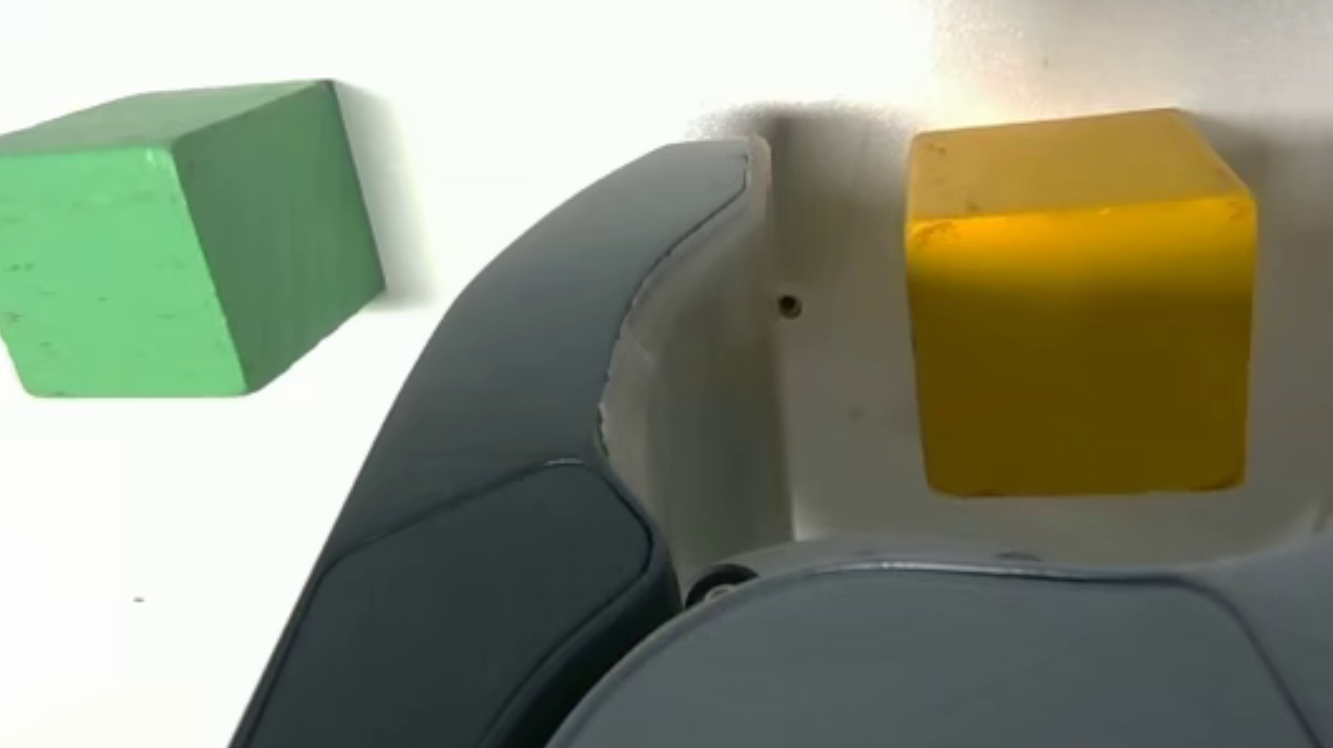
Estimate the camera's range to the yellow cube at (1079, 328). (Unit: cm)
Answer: 11.6
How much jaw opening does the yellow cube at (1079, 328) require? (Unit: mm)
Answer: 40
